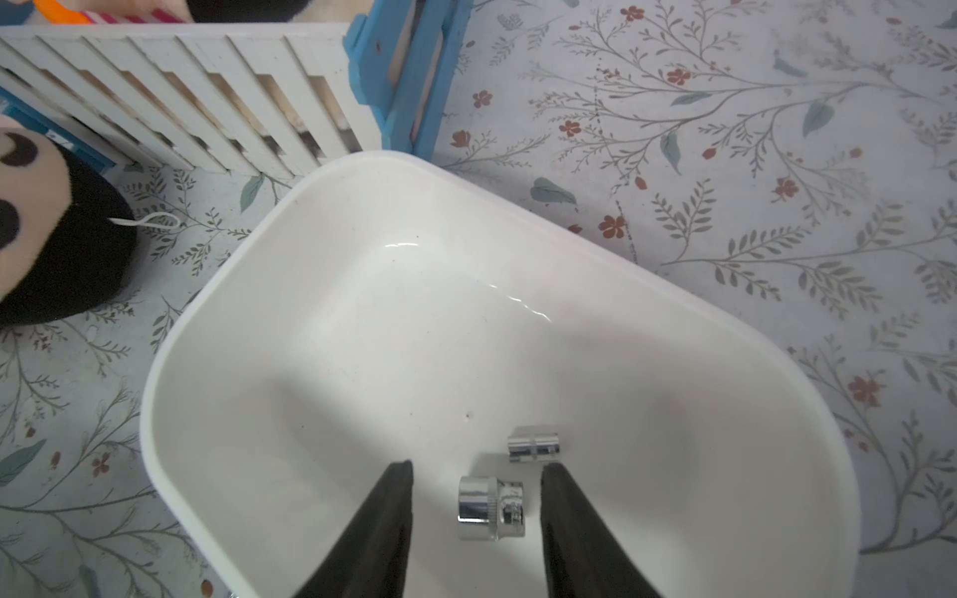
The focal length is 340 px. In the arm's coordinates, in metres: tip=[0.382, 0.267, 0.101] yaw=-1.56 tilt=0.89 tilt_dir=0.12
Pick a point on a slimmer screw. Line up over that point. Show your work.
Slimmer screw: pixel (534, 444)
Spot straight below the gripper: (497, 469)
Gap right in the image ≈ 0.020 m
Gap up in the image ≈ 0.011 m
Image right, in the arm's axes = (cos(yaw), sin(yaw)) = (cos(-1.56), sin(-1.56)) = (0.011, -1.000)
Image up, in the arm's axes = (-sin(yaw), cos(yaw)) = (1.000, 0.011)
Move = gap right × image right + gap up × image up = 0.020 × (0.011, -1.000) + 0.011 × (1.000, 0.011) = (0.011, -0.020) m
Target = tip + move = (0.382, 0.267) + (0.011, -0.020) = (0.393, 0.247) m
Length of the move = √(0.011² + (-0.020)²) = 0.023 m
Already lined up (within 0.02 m)? 0.023 ≥ 0.02, so no
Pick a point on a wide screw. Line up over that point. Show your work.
Wide screw: pixel (492, 509)
Spot straight below the gripper: (497, 469)
Gap right in the image ≈ -0.002 m
Gap up in the image ≈ -0.016 m
Image right, in the arm's axes = (cos(yaw), sin(yaw)) = (cos(-1.56), sin(-1.56)) = (0.011, -1.000)
Image up, in the arm's axes = (-sin(yaw), cos(yaw)) = (1.000, 0.011)
Move = gap right × image right + gap up × image up = -0.002 × (0.011, -1.000) + (-0.016) × (1.000, 0.011) = (-0.016, 0.002) m
Target = tip + move = (0.382, 0.267) + (-0.016, 0.002) = (0.366, 0.269) m
Length of the move = √((-0.016)² + 0.002²) = 0.016 m
Already lined up (within 0.02 m)? 0.016 < 0.02, so yes
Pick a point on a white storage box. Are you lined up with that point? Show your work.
White storage box: pixel (155, 414)
Spot straight below the gripper: (497, 469)
Gap right in the image ≈ -0.137 m
Gap up in the image ≈ 0.018 m
Image right, in the arm's axes = (cos(yaw), sin(yaw)) = (cos(-1.56), sin(-1.56)) = (0.011, -1.000)
Image up, in the arm's axes = (-sin(yaw), cos(yaw)) = (1.000, 0.011)
Move = gap right × image right + gap up × image up = -0.137 × (0.011, -1.000) + 0.018 × (1.000, 0.011) = (0.016, 0.137) m
Target = tip + move = (0.382, 0.267) + (0.016, 0.137) = (0.398, 0.404) m
Length of the move = √(0.016² + 0.137²) = 0.138 m
Lined up (within 0.02 m)? 0.138 ≥ 0.02, so no
